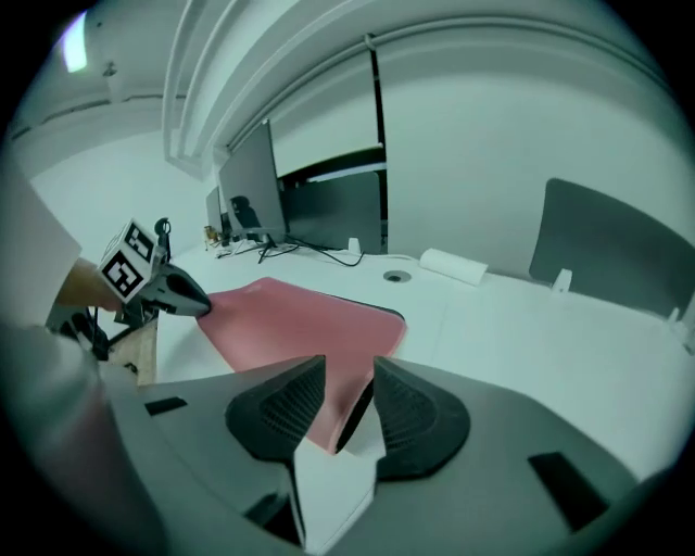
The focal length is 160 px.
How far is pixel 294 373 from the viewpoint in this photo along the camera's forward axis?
81 mm

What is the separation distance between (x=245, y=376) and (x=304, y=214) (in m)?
0.638

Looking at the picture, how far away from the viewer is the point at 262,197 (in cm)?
49.9

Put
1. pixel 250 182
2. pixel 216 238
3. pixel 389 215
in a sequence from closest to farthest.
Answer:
pixel 250 182, pixel 389 215, pixel 216 238

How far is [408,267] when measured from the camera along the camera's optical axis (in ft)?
1.376

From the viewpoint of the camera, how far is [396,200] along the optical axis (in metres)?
0.663

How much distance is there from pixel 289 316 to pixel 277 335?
3.6 centimetres

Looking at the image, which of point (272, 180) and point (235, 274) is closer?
point (272, 180)

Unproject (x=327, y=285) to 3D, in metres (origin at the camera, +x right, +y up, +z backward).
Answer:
(-0.053, -0.020, -0.387)

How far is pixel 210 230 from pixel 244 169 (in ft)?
4.726

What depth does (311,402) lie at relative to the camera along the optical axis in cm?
9.1

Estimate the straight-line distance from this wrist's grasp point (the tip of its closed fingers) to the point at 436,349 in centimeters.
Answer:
15.3

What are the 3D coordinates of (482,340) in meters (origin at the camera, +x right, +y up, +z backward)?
(0.187, -0.090, -0.184)

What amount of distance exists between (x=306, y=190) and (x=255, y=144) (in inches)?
9.43

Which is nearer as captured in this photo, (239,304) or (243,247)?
(239,304)

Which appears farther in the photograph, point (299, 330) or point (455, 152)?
point (455, 152)

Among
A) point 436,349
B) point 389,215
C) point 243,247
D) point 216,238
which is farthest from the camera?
point 216,238

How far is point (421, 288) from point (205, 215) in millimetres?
2267

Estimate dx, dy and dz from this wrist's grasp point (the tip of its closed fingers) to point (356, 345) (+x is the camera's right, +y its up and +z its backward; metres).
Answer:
(0.015, -0.025, -0.070)

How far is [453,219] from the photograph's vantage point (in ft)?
1.825

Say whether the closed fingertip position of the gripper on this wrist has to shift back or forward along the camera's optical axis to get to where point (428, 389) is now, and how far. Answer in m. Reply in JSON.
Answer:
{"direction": "back", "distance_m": 0.047}

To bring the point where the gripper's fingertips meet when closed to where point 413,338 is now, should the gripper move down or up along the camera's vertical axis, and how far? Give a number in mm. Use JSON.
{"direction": "down", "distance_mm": 33}

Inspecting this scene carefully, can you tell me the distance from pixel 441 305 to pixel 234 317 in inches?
14.63

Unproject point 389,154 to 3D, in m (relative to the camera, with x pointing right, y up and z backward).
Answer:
(0.169, 0.523, -0.595)

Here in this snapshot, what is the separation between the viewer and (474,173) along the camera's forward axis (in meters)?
0.444

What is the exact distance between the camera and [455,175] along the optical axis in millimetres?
486

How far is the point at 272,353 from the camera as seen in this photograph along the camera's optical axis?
16.7 cm
